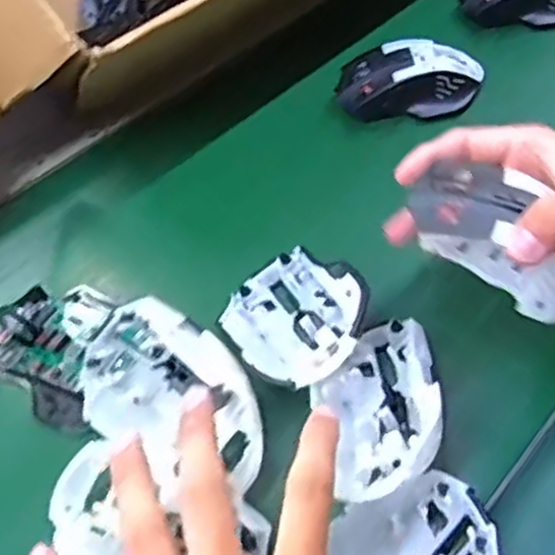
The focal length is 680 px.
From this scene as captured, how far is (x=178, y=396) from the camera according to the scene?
425mm

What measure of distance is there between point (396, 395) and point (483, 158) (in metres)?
0.139

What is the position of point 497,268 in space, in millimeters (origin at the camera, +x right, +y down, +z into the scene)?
(110, -3, 332)

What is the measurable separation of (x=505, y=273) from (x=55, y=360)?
0.900 feet

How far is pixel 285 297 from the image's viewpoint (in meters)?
0.452

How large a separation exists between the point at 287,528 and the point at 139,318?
0.149 m

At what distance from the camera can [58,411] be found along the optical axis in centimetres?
44.9

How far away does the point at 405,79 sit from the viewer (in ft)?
1.633

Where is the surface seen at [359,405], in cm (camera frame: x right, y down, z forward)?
(4.8, 6.9, 40.0)

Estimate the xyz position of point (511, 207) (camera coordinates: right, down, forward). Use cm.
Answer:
(11.4, -3.3, 31.8)

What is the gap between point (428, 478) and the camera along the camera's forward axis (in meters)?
0.348

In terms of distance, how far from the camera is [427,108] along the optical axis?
1.670 ft

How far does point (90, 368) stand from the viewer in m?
0.414

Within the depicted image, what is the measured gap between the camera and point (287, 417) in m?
0.420

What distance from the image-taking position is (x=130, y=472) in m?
0.330
